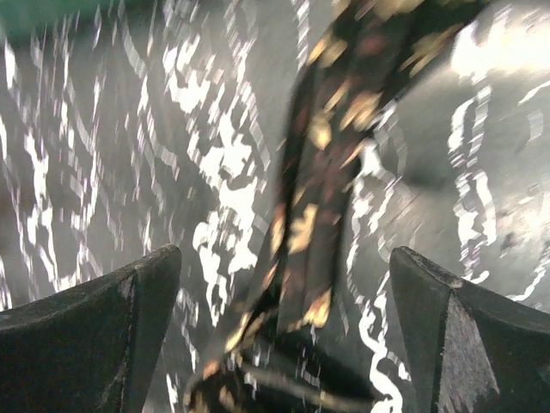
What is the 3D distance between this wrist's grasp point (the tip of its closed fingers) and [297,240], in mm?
90

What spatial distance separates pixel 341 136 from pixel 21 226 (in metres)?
0.369

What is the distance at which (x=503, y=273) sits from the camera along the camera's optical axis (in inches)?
8.45

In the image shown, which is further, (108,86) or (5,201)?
(5,201)

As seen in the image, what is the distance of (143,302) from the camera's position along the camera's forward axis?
117mm

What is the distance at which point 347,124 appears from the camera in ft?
0.691

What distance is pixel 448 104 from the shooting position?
0.203m

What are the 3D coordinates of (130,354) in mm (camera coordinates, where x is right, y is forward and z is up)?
(-41, 108, -42)

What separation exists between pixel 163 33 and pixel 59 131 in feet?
0.476

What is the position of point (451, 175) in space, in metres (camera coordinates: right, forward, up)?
(0.104, 0.212, 0.019)

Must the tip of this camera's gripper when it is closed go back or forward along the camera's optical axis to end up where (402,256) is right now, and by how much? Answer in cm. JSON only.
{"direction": "back", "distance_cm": 1.8}

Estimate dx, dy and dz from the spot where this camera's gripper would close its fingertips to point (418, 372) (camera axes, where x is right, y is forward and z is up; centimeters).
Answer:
(4.1, -3.7, -3.3)

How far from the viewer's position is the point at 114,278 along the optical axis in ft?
0.358

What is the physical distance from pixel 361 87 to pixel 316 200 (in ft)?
0.232

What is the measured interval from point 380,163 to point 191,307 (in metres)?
0.212

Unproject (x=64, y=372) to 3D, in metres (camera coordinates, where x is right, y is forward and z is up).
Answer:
(-0.043, 0.079, -0.034)

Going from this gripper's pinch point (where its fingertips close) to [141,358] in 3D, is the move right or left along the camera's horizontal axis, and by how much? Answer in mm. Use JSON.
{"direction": "left", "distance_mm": 44}

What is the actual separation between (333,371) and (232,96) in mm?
222

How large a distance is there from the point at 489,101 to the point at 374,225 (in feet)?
0.325

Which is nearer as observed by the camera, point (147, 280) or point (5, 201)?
point (147, 280)

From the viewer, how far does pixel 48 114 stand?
0.343m

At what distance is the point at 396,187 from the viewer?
8.99 inches

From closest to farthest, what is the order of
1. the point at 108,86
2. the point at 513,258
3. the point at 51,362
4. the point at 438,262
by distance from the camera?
1. the point at 51,362
2. the point at 513,258
3. the point at 438,262
4. the point at 108,86

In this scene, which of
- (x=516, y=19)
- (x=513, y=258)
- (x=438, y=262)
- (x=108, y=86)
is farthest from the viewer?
(x=108, y=86)

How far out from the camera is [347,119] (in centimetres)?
20.9

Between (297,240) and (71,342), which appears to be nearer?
(71,342)

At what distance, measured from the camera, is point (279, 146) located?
0.255 meters
